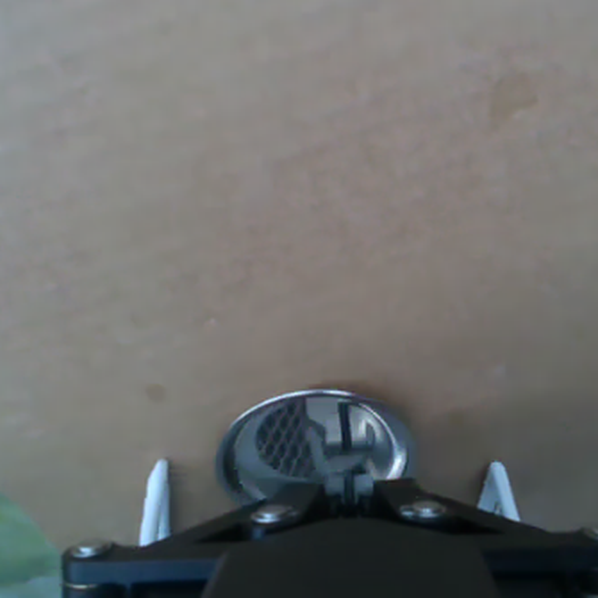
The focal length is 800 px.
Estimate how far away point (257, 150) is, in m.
0.194
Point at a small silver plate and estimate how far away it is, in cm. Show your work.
Location: (281, 447)
Edges: (217, 457), (404, 425)
Size in pixels = √((404 − 217)² + (457 − 425)²) = 190 px
Real size ≈ 5.9 cm
Distance = focal length × real size / size in pixels = 800 × 5.9 / 190 = 24.8 cm
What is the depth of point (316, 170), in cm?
19.9
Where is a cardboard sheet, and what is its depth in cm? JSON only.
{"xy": [511, 188], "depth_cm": 20.7}
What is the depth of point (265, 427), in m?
0.247
